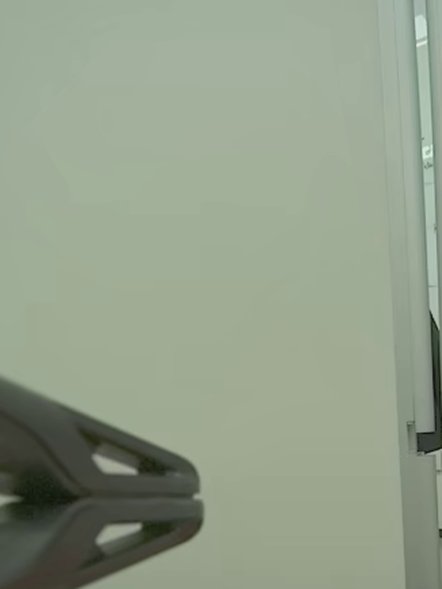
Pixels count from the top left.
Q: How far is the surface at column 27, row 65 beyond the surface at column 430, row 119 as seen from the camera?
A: 324 mm
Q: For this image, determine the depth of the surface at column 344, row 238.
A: 783 mm
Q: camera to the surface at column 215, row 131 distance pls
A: 894 mm
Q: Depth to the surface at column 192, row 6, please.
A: 929 mm
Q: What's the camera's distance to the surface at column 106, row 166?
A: 984 mm
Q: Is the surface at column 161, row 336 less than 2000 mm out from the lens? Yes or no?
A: Yes
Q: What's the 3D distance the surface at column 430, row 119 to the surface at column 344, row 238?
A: 144 mm
